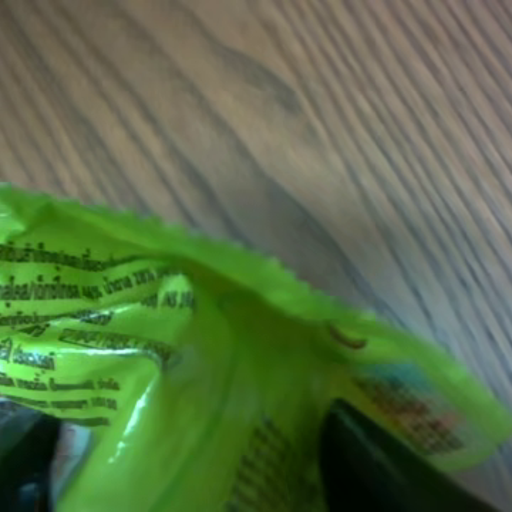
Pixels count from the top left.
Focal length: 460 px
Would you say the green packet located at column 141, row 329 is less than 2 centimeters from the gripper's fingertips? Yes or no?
No
